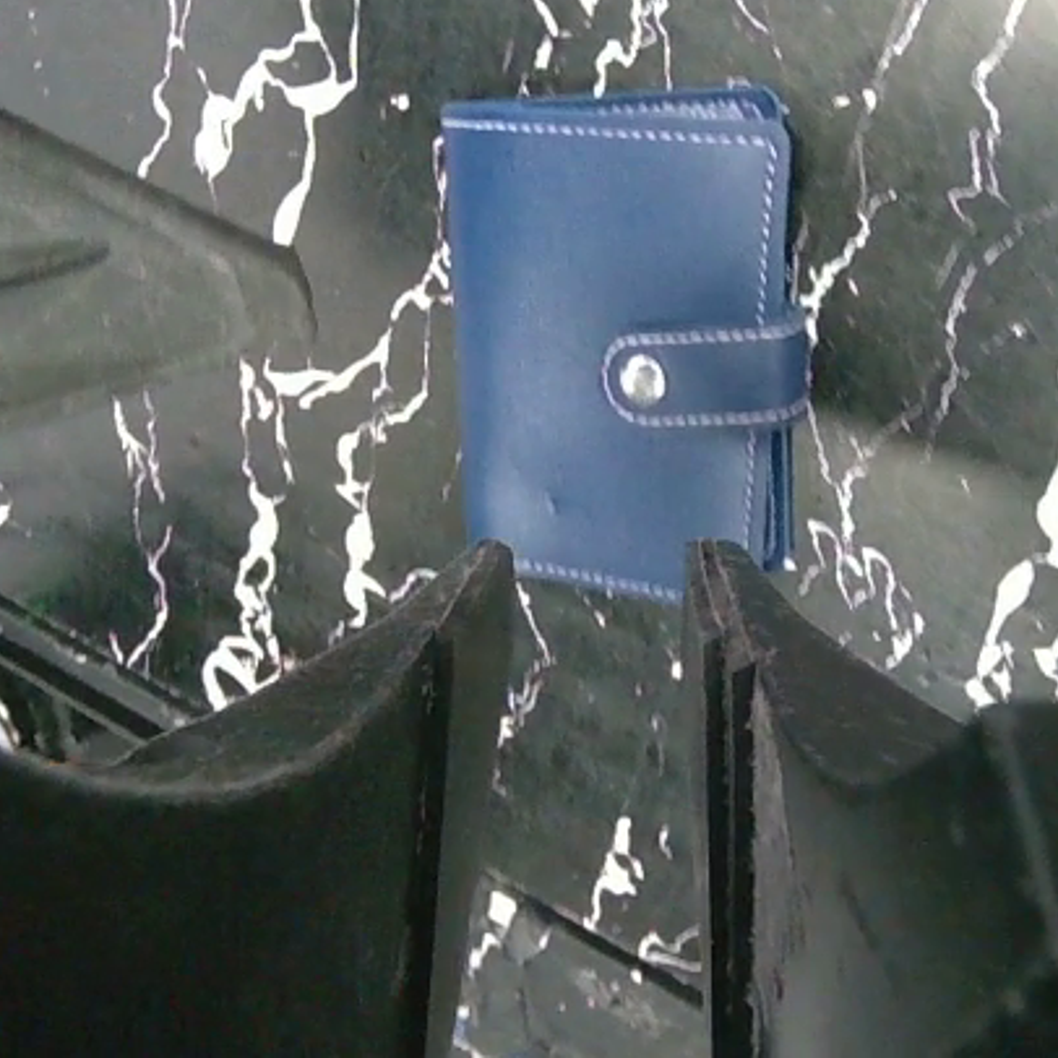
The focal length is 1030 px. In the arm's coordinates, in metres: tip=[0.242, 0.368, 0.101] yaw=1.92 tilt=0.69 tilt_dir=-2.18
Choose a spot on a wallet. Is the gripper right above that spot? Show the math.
Wallet: at (634, 347)
Where the gripper would land: (739, 433)
Offset right in the picture ~ -0.023 m
Offset up in the picture ~ 0.015 m
Picture right, in the arm's axes = (cos(yaw), sin(yaw)) = (cos(1.92), sin(1.92)) = (-0.342, 0.940)
Picture up, in the arm's axes = (-sin(yaw), cos(yaw)) = (-0.940, -0.342)
Move = offset right * picture right + offset up * picture up = -0.023 * (-0.342, 0.940) + 0.015 * (-0.940, -0.342) = (-0.006, -0.027) m
Target = tip + move = (0.242, 0.368) + (-0.006, -0.027) = (0.236, 0.341) m
Length of the move = sqrt((-0.006)**2 + (-0.027)**2) = 0.028 m
Lined up (within 0.02 m)? 0.028 >= 0.02, so no
